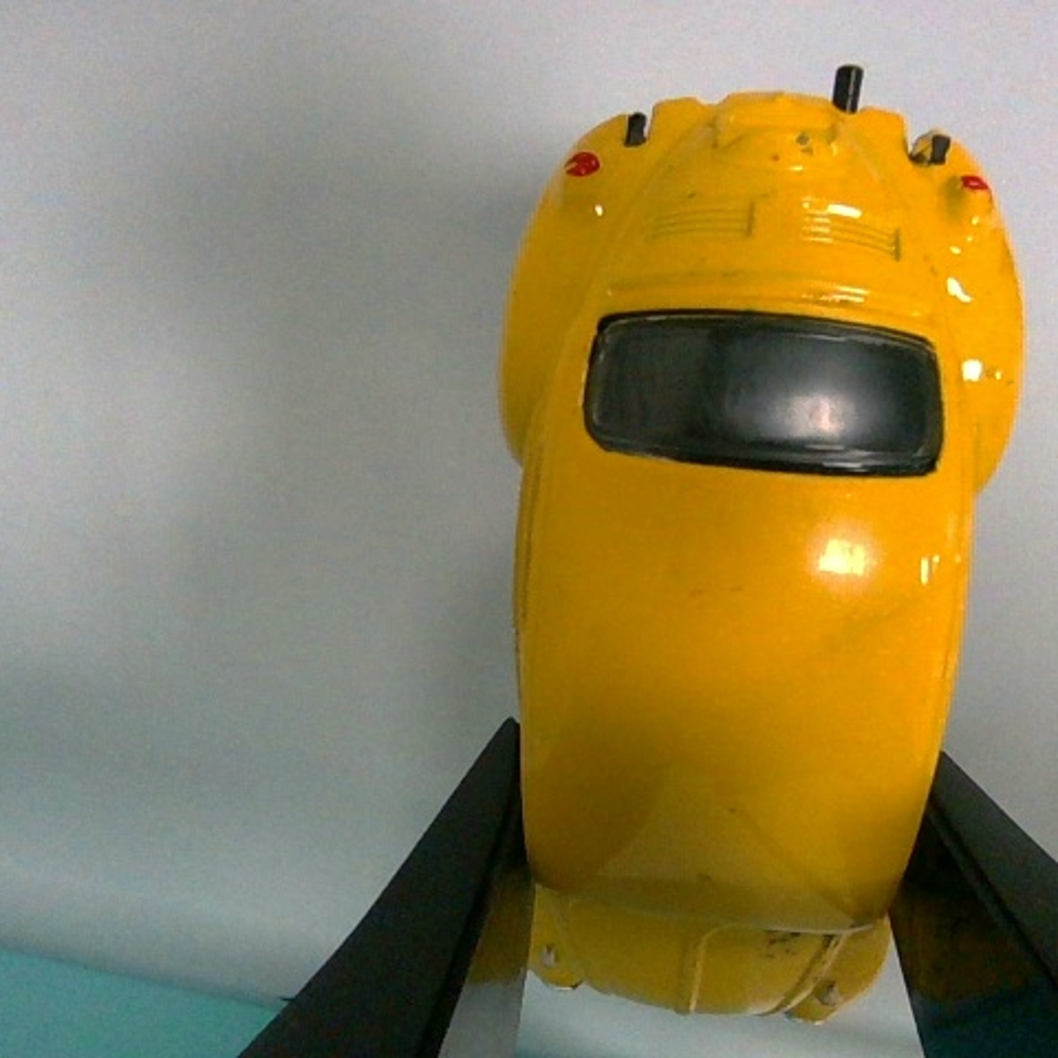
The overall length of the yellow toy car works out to 8.9 cm.
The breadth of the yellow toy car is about 3.8 cm.
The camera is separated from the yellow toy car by 6.8 cm.
